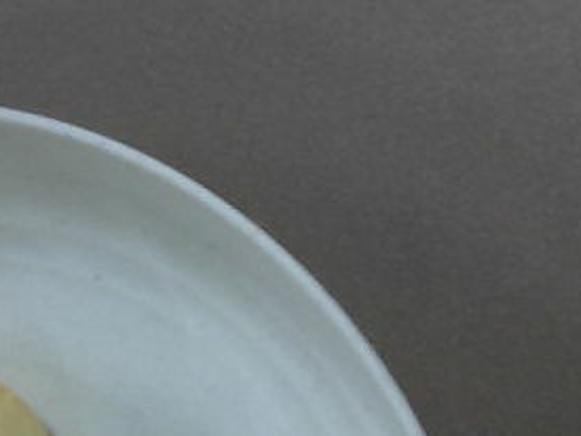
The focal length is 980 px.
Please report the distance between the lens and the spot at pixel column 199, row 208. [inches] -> Approximately 6.2 inches
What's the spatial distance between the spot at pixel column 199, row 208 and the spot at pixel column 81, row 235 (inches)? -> Approximately 1.0 inches
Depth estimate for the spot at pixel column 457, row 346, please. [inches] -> Approximately 6.6 inches
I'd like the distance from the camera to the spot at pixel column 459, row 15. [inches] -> Approximately 6.7 inches
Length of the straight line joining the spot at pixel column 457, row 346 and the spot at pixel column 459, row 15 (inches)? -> Approximately 2.3 inches
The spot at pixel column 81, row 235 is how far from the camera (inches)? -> Approximately 6.8 inches
